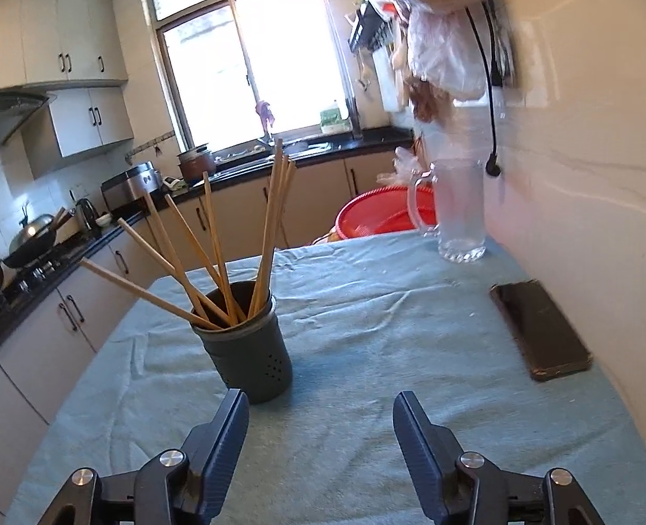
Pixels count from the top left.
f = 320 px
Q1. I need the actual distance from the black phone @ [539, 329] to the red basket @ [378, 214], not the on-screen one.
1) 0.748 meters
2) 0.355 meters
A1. 1)

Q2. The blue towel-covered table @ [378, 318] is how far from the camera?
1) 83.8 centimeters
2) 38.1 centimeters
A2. 2)

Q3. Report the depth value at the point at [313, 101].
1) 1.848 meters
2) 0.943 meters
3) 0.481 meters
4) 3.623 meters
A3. 1)

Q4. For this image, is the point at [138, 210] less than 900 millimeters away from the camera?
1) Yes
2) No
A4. 2)

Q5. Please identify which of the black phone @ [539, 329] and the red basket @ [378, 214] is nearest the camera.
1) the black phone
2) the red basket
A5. 1)

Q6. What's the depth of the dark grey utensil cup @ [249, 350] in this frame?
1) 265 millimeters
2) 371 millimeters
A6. 1)

